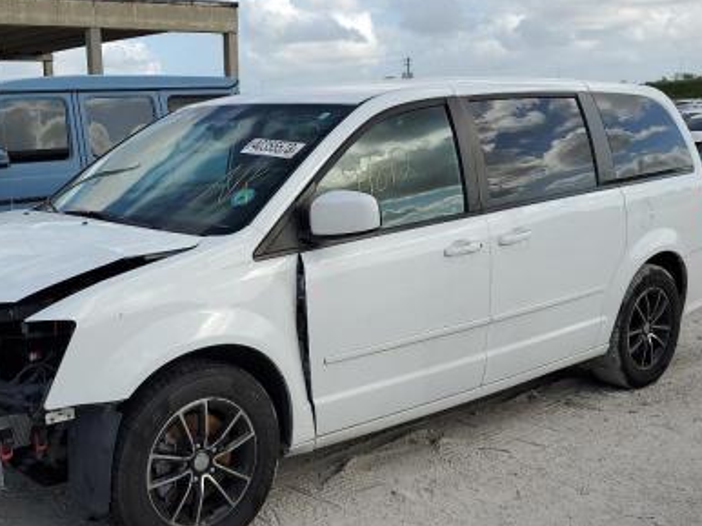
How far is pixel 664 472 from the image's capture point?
4.74m

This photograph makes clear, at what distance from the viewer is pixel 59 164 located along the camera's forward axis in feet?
26.3

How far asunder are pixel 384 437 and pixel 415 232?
128cm

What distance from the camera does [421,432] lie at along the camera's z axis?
526 centimetres

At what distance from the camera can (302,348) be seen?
403 cm

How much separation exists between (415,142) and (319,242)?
0.82 meters

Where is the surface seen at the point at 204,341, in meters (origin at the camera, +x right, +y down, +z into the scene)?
(-0.55, 0.29, 3.67)

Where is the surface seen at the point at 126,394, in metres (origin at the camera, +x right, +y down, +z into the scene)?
(-0.80, 0.47, 3.47)

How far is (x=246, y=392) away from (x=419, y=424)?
1755 mm

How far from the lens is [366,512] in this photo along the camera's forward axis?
4260mm

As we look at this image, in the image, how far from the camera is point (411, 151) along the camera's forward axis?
4554 mm

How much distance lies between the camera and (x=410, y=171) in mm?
4531

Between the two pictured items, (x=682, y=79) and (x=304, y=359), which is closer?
(x=304, y=359)

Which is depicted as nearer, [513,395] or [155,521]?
[155,521]

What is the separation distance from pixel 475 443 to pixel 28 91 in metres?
4.88

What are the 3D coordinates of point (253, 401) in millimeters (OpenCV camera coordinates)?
(-383, 545, 3862)

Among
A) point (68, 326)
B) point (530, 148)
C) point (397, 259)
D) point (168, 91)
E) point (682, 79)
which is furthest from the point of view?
point (682, 79)

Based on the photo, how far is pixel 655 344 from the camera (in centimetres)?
606

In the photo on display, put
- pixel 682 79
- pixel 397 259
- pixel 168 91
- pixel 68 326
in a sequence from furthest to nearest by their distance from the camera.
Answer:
1. pixel 682 79
2. pixel 168 91
3. pixel 397 259
4. pixel 68 326

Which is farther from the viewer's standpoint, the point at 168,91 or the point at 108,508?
the point at 168,91

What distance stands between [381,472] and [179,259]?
1612 mm

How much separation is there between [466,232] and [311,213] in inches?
38.3

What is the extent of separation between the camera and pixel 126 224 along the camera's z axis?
4330 mm
